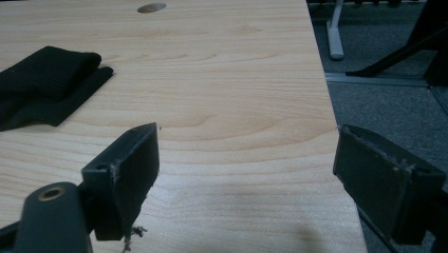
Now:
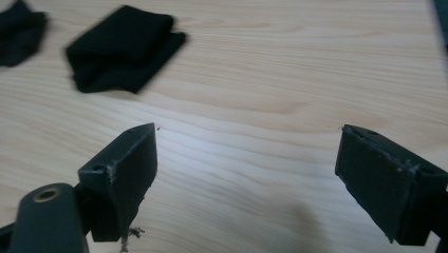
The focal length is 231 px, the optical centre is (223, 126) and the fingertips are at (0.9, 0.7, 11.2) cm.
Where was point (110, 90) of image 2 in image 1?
[27, 125]
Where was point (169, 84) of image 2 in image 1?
[90, 114]
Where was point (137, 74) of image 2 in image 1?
[57, 107]
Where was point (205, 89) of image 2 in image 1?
[125, 113]
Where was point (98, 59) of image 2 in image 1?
[14, 96]
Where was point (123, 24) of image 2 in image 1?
[43, 63]
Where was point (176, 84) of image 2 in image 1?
[98, 113]
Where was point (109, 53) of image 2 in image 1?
[25, 89]
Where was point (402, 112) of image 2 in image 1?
[292, 113]
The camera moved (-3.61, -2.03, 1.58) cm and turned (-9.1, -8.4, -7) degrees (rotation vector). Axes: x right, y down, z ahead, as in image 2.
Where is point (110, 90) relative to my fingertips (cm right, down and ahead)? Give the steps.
Same point in image 1: (27, 125)
Lens distortion: small
With the camera's turn undone = (27, 125) rotated by (9.1, 8.4, 7) degrees = (79, 70)
Parallax in x = 79 − 110 = -31 px
Pixels from centre = 79 − 223 = -144 px
Depth = (focal length × move right − pixels from centre × move ahead) / parallax = (231 × (-3.61) − (-144) × 1.58) / (-31) = (-833.91 − (-227.52)) / (-31) = -606.39 / (-31) = 19.6 cm
Right of the camera = (x − centre x) × depth / focal length = (110 − 223) × 19.6 / 231 = -9.6 cm
Down from the camera = (y − centre y) × depth / focal length = (90 − 126) × 19.6 / 231 = -3.1 cm
Offset = (right, down, depth) − fingertips = (-9.6, -3.1, 19.6) − (0.9, 0.7, 11.2) = (-10.5, -3.8, 8.4) cm
Between the fingers? no
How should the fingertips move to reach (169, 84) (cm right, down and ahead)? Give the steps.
Same point in image 1: (90, 114)
Lens distortion: small
With the camera's turn undone = (90, 114) rotated by (9.1, 8.4, 7) degrees = (134, 65)
Parallax in x = 134 − 169 = -35 px
Pixels from centre = 134 − 223 = -89 px
Depth = (focal length × move right − pixels from centre × move ahead) / parallax = (231 × (-3.61) − (-89) × 1.58) / (-35) = (-833.91 − (-140.62)) / (-35) = -693.29 / (-35) = 19.8 cm
Right of the camera = (x − centre x) × depth / focal length = (169 − 223) × 19.8 / 231 = -4.6 cm
Down from the camera = (y − centre y) × depth / focal length = (84 − 126) × 19.8 / 231 = -3.6 cm
Offset = (right, down, depth) − fingertips = (-4.6, -3.6, 19.8) − (0.9, 0.7, 11.2) = (-5.5, -4.3, 8.6) cm
Between the fingers? no
